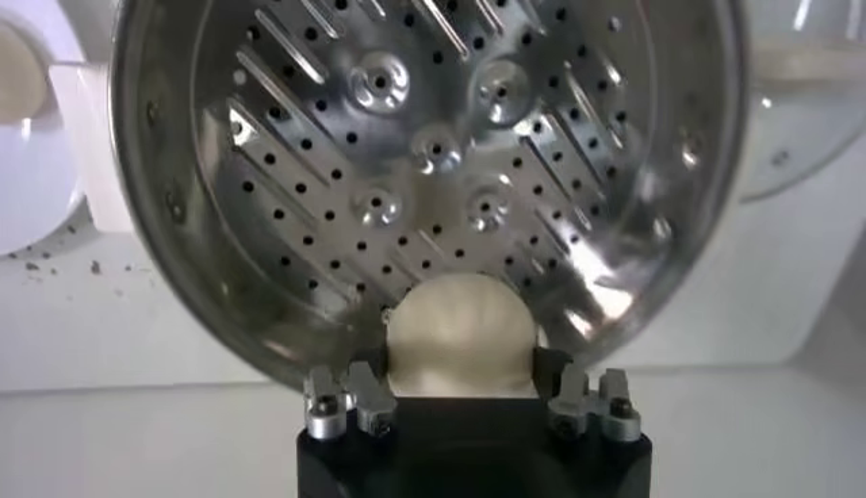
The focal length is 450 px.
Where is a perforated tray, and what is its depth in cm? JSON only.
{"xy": [447, 176], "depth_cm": 28.6}
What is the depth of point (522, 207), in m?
0.30
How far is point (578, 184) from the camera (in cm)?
30.1
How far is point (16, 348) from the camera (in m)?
0.47
